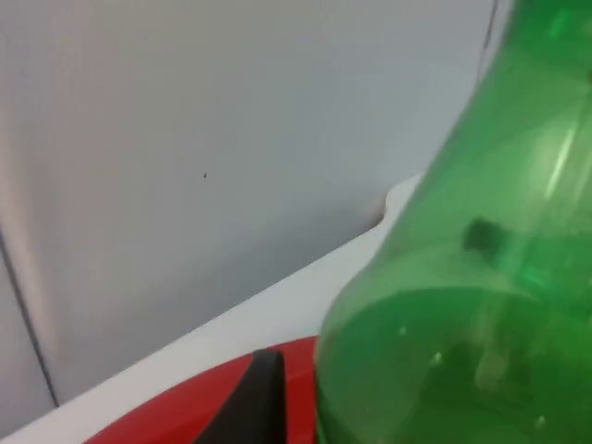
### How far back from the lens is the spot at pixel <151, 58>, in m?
About 0.264 metres.

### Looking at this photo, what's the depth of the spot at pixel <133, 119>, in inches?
10.7 inches or so.

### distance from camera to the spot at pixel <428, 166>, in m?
It's roughly 0.485 metres from the lens.

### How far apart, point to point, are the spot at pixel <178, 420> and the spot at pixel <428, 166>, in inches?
Roughly 12.7 inches in a straight line.

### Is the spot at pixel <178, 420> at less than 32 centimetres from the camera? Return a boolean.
true

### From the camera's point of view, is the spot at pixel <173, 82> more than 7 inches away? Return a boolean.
true

